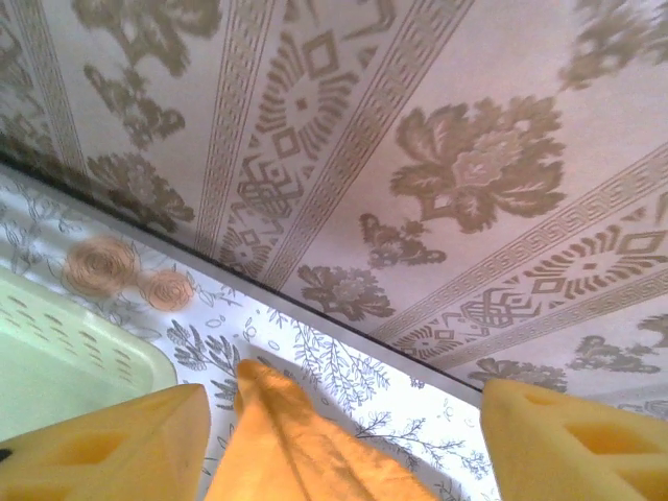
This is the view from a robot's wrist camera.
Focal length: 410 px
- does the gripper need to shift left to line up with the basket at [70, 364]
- Yes
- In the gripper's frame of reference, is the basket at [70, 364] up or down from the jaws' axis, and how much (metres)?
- 0.070 m down
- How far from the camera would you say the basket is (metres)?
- 0.206 m
